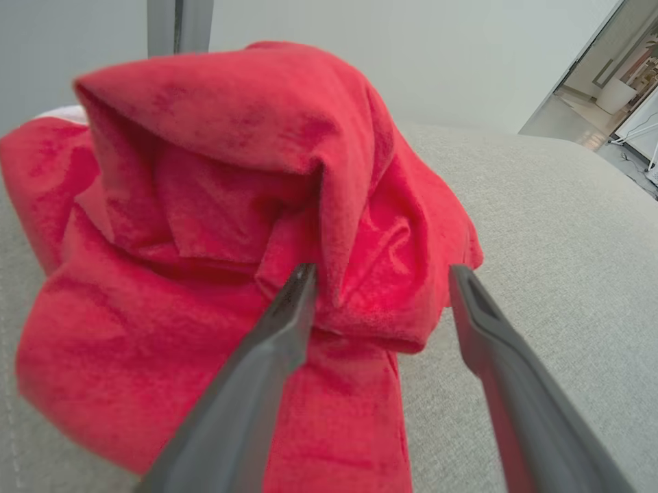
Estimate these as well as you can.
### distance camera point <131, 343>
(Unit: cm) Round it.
Somewhere near 12 cm.

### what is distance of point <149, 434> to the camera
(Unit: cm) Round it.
The depth is 11 cm.

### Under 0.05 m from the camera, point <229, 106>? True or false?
False.

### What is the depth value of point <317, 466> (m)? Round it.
Estimated at 0.12 m.

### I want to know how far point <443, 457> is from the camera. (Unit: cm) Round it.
16 cm.

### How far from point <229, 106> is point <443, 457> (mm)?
roughly 172 mm

